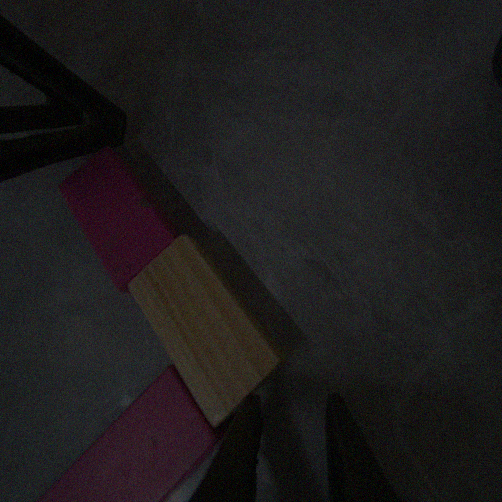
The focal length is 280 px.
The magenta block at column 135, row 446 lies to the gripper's left.
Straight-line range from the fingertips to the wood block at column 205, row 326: 0.040m.
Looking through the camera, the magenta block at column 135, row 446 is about 0.091m away.
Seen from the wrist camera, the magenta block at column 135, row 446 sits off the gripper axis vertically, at 0.006m down.
